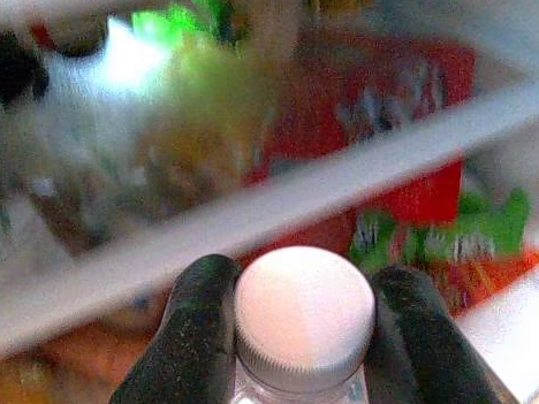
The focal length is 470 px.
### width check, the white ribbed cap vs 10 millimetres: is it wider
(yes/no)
Yes.

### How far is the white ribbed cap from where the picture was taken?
~89 millimetres.

